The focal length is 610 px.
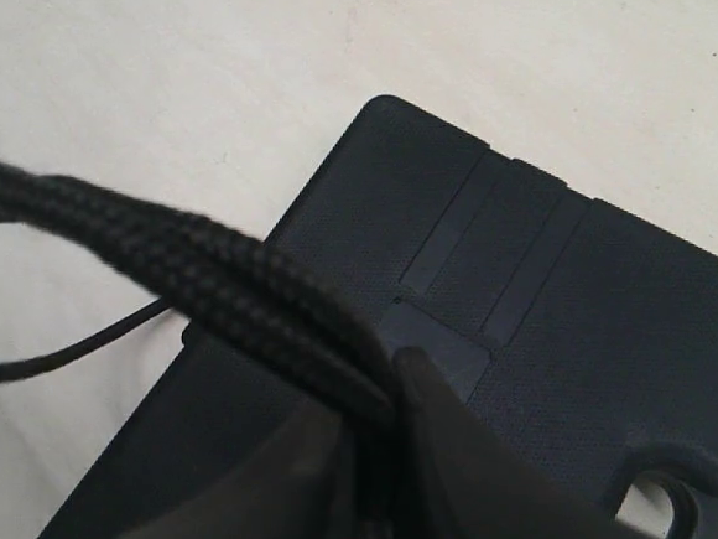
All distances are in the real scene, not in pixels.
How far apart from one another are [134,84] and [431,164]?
21.0 centimetres

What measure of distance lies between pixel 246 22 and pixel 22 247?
0.191 m

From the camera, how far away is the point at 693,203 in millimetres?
324

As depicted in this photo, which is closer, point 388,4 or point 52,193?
point 52,193

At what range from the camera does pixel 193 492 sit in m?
0.228

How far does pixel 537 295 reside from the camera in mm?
246

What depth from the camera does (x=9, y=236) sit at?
33.9 centimetres

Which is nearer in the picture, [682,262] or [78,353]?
[682,262]

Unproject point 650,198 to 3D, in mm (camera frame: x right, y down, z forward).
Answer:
(156, -38, 327)

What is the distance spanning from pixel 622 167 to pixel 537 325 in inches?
5.60

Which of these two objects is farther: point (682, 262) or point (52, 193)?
point (682, 262)

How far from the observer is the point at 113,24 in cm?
39.3

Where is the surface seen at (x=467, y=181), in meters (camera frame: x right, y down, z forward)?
(0.047, -0.038, 0.266)

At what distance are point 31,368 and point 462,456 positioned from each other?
294 mm

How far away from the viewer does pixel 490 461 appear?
7.6 centimetres

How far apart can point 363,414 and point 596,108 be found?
1.026 feet

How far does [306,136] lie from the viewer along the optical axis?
0.353 metres

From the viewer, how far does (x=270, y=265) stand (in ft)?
0.274

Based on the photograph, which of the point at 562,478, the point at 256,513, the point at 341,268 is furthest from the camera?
the point at 341,268

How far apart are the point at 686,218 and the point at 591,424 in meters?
0.152

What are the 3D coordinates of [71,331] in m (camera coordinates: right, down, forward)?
(-0.148, 0.032, 0.317)

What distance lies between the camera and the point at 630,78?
35.6 cm

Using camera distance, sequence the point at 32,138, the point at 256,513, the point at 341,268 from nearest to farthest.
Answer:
the point at 256,513 → the point at 341,268 → the point at 32,138
